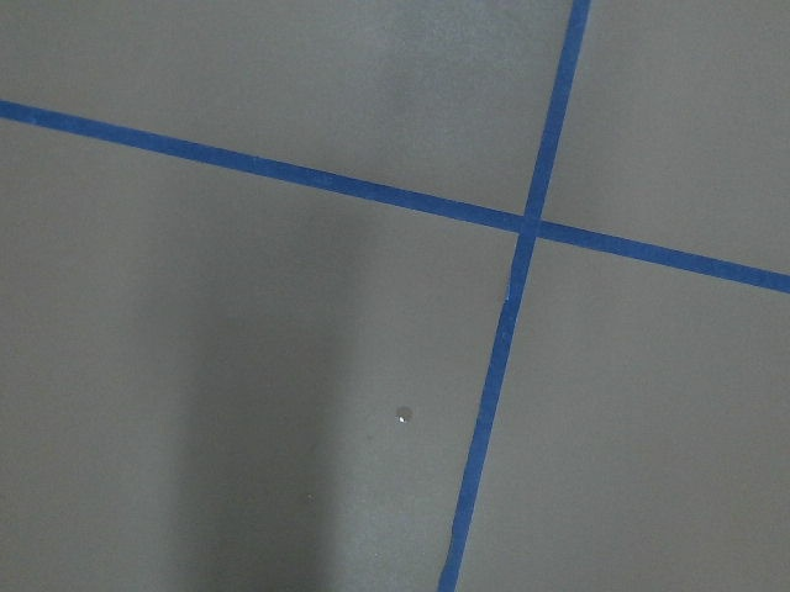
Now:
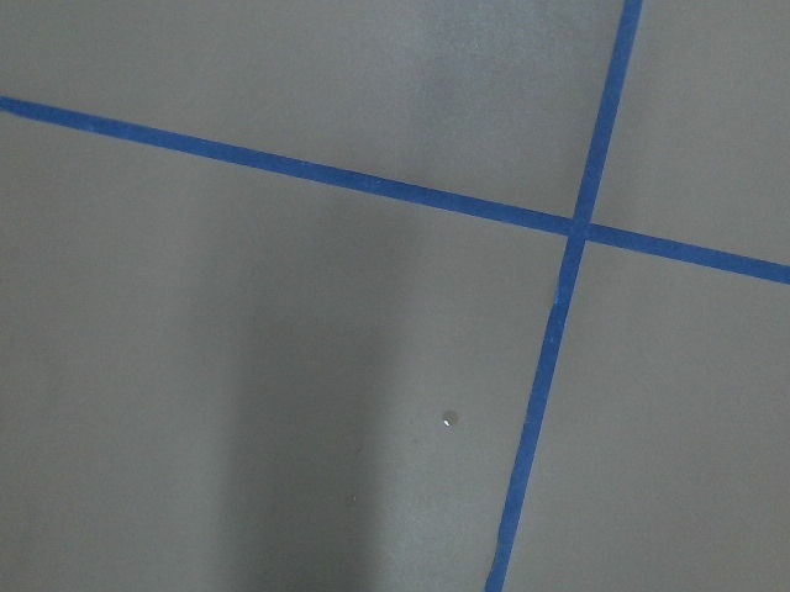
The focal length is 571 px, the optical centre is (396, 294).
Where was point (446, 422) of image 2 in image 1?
[400, 418]
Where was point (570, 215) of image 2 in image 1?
[521, 212]
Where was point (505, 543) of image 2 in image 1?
[459, 537]
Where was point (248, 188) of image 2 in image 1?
[198, 183]
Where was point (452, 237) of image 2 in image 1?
[405, 234]
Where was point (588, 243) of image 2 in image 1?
[538, 240]
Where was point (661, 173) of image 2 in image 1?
[608, 171]
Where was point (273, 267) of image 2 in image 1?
[224, 264]
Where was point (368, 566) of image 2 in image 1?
[323, 564]
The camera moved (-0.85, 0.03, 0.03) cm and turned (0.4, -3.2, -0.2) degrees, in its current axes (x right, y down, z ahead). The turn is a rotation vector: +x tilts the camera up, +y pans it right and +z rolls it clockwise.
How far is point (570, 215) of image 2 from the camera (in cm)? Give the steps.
Same point in image 1: (521, 212)
Lens distortion: small
Without the rotation = (521, 212) rotated by (-0.4, 3.2, 0.2) degrees = (555, 215)
Shift in x = 555 - 570 = -15 px
Pixels from centre = 555 - 396 = 159 px
Depth = (focal length · move right - pixels from centre · move ahead) / shift = (571 · (-0.85) - 159 · 0.03) / (-15) = (-485.35 - 4.77) / (-15) = -490.12 / (-15) = 32.7 cm
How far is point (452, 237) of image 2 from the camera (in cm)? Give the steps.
Same point in image 1: (405, 234)
Lens distortion: small
Without the rotation = (405, 234) rotated by (-0.4, 3.2, 0.2) degrees = (437, 238)
Shift in x = 437 - 452 = -15 px
Pixels from centre = 437 - 396 = 41 px
Depth = (focal length · move right - pixels from centre · move ahead) / shift = (571 · (-0.85) - 41 · 0.03) / (-15) = (-485.35 - 1.23) / (-15) = -486.58 / (-15) = 32.4 cm
